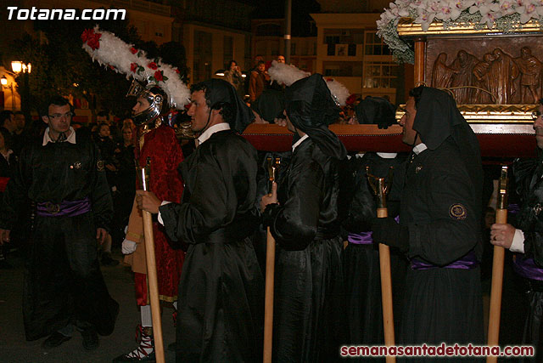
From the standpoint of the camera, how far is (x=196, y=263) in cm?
360

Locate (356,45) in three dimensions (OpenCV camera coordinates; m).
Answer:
(5.45, -8.67, 37.88)

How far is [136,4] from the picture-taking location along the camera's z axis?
144ft

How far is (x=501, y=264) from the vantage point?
127 inches

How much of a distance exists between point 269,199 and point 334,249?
0.55 m

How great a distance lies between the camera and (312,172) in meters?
3.48

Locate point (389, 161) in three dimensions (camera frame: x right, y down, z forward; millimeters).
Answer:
(976, -168, 4891)

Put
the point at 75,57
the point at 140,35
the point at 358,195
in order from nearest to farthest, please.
the point at 358,195
the point at 75,57
the point at 140,35

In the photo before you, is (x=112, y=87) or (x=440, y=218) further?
(x=112, y=87)

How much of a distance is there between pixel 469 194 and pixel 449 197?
4.7 inches

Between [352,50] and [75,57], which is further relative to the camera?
[352,50]

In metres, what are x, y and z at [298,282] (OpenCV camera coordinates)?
(0.17, 0.64, 3.77)

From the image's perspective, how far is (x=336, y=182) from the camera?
367 cm

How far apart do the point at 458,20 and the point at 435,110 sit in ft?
3.01

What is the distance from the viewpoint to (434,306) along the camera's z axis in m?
3.16

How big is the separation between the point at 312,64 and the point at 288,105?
52480mm

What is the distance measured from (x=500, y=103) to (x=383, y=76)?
34.0 meters

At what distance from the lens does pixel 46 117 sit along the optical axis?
532 cm

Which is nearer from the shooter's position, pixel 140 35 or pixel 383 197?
pixel 383 197

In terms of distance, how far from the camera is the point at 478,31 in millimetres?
3693

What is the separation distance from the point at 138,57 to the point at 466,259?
11.1ft

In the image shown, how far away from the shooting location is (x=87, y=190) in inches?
212

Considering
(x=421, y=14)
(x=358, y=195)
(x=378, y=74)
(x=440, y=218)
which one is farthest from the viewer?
(x=378, y=74)
